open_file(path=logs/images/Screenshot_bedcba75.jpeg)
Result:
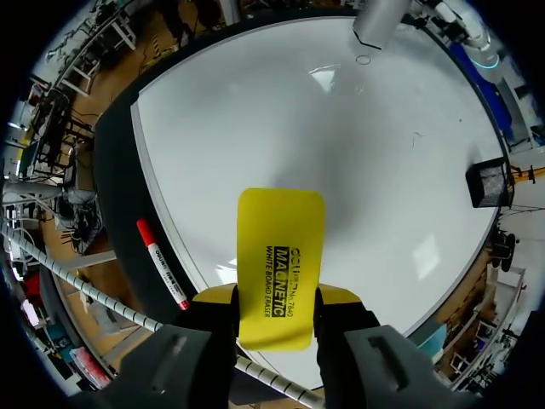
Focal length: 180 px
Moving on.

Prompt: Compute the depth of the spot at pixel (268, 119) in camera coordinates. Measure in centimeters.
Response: 19 cm

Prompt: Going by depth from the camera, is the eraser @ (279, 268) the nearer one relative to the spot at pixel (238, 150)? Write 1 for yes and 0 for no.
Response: 1

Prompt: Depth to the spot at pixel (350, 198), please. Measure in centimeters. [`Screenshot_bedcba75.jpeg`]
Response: 19 cm

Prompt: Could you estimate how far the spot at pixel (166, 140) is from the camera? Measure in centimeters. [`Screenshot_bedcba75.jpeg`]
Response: 19 cm

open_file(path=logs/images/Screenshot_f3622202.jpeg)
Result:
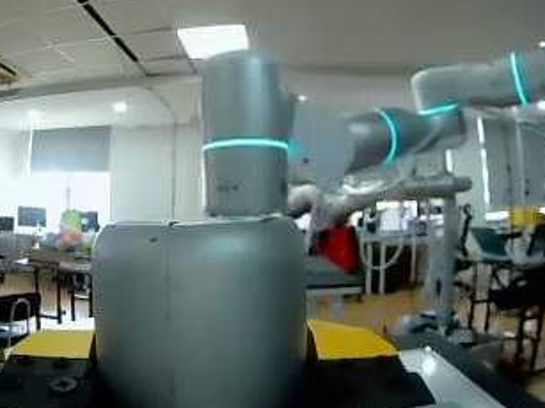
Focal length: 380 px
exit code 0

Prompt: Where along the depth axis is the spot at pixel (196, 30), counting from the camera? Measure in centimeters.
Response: 294 cm

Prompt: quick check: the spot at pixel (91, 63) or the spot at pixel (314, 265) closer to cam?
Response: The spot at pixel (314, 265)

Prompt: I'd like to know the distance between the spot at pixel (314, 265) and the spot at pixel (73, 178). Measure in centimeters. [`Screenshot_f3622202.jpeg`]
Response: 401 cm

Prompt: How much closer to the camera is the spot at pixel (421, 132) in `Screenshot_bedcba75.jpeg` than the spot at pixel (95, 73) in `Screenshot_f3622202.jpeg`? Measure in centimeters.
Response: 349 cm

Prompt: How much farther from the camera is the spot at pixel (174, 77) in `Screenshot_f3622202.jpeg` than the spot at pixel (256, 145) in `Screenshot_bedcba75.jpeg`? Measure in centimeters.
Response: 367 cm

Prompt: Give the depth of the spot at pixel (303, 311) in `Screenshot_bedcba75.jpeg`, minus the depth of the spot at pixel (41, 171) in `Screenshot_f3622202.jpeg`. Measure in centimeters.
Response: -463 cm

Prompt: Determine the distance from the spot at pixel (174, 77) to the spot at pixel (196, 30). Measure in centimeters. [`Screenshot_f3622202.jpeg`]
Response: 102 cm

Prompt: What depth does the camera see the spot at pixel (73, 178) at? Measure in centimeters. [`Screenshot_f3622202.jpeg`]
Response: 475 cm

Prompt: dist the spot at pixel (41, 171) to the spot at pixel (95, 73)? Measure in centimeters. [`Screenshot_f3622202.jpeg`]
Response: 200 cm

